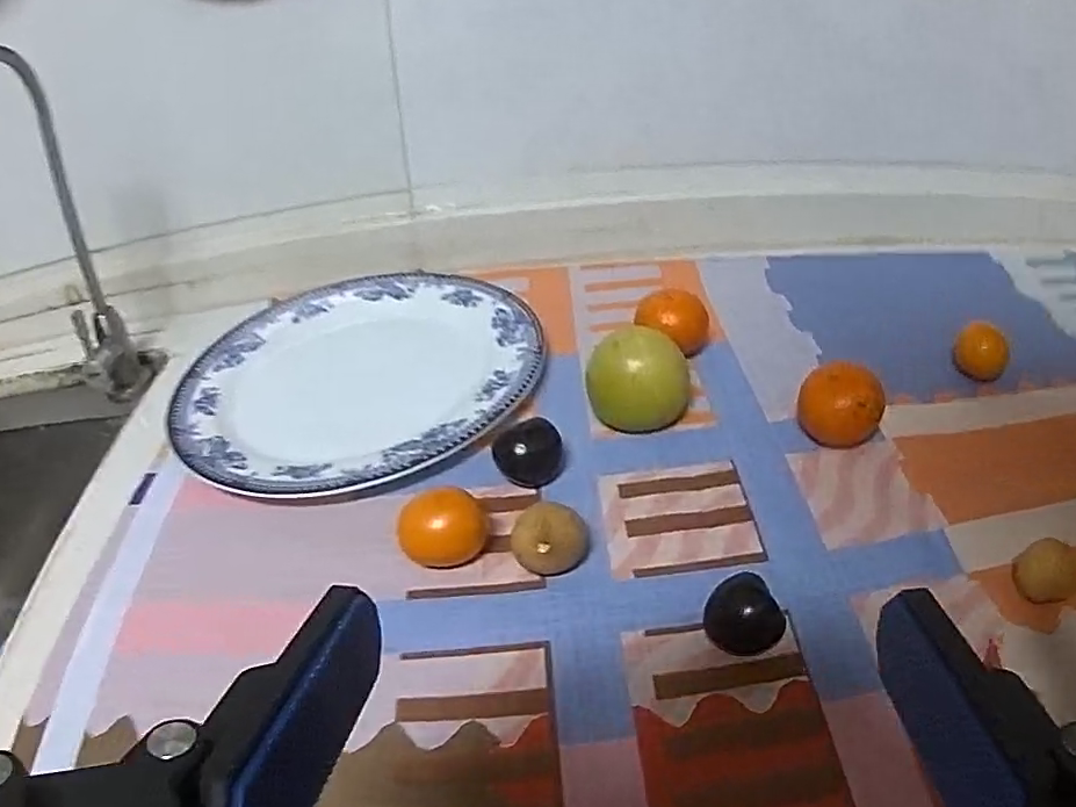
[INFO] width across the green fruit at x=638, y=387: 4.7 centimeters
[INFO] front-most of the green fruit at x=638, y=387, the plate at x=348, y=387: the green fruit
[INFO] the plate at x=348, y=387 → the green fruit at x=638, y=387 length: 16.5 centimeters
